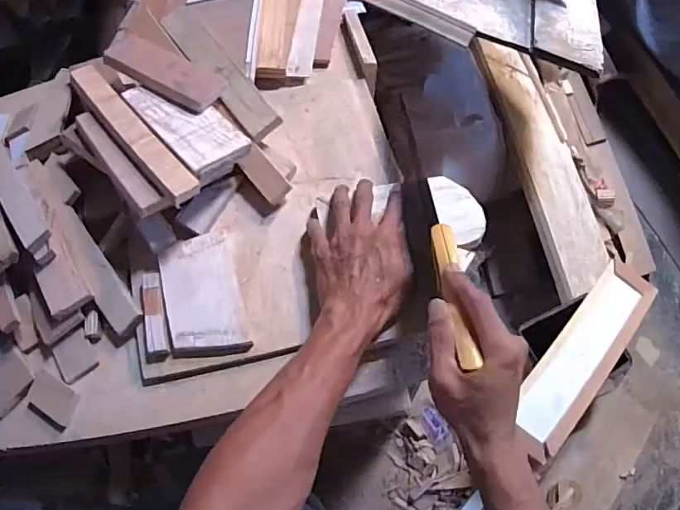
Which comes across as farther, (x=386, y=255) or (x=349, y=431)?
(x=349, y=431)

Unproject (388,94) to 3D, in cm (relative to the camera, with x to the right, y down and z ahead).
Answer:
(12.4, -42.4, 130.5)

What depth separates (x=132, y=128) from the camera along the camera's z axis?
0.504 meters

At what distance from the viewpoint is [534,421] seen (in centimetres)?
103.5

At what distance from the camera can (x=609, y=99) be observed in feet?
5.430

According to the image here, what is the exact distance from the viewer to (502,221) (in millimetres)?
1475

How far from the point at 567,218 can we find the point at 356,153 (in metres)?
0.941

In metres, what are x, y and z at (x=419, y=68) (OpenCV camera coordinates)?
(0.203, -0.494, 1.277)

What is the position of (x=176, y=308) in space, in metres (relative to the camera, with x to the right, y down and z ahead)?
(-0.171, 0.058, 0.507)

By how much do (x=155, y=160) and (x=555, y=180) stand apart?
119.4cm

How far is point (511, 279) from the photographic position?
4.981 feet

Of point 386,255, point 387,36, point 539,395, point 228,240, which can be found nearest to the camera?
point 386,255

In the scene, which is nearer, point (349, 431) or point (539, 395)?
point (539, 395)

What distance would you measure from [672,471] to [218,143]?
160.6 centimetres

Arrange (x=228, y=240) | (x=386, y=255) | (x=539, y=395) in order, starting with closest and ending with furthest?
1. (x=386, y=255)
2. (x=228, y=240)
3. (x=539, y=395)

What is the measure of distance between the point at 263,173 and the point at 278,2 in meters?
0.294

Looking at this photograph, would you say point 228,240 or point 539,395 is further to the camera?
point 539,395

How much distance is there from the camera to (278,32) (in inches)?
25.78

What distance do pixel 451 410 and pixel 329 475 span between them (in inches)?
45.10

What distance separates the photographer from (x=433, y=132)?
1.218 meters

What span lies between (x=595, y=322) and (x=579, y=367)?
0.436 ft

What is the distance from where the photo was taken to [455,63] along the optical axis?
1323 mm

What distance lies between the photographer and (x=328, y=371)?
0.405m
